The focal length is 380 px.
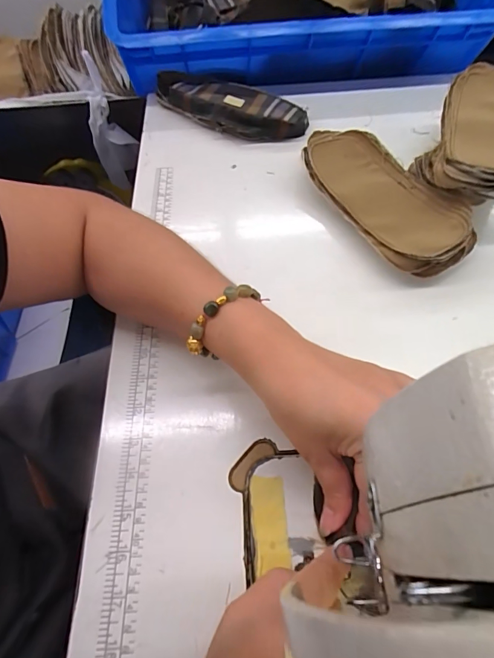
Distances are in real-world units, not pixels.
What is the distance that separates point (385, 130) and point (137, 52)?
0.337 metres

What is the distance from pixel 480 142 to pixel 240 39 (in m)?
0.319

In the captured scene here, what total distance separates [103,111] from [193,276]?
41.2 centimetres

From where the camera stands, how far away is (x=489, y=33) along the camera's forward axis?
19.50 inches

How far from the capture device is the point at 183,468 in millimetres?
287

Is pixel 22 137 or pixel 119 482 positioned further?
pixel 22 137

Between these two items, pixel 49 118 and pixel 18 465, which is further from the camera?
pixel 49 118

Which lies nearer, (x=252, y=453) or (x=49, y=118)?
(x=252, y=453)

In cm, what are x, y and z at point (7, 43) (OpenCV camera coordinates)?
(-40.7, -48.5, 64.4)

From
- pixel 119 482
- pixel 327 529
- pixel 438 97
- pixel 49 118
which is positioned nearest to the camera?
pixel 327 529

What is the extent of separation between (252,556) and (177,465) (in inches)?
3.22

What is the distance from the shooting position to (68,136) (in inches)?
23.46

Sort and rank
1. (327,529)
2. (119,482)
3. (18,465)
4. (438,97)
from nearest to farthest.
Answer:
(327,529) → (119,482) → (18,465) → (438,97)

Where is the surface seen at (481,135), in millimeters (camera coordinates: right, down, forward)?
(245, -203, 397)

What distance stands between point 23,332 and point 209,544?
650mm

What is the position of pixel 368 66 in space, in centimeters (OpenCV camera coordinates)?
(17.6, -38.0, 54.7)

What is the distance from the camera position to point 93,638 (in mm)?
234

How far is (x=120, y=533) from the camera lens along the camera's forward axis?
0.263m

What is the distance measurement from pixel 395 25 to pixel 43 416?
641 millimetres

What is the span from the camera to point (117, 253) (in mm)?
298

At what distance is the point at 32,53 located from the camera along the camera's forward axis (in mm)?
616

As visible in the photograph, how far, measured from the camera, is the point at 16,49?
0.644m

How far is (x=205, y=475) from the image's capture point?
0.930 ft
